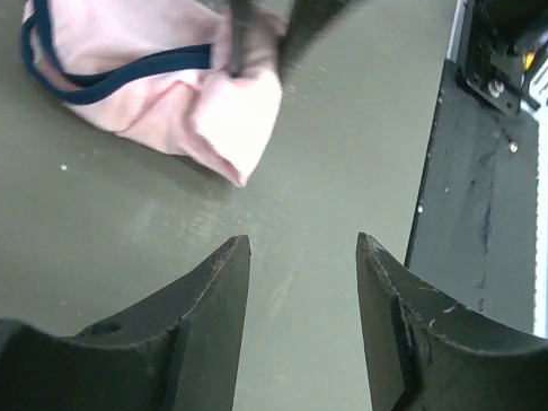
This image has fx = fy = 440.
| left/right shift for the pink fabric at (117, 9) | Left 9.2 centimeters |
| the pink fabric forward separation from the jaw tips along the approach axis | 12.7 centimeters |
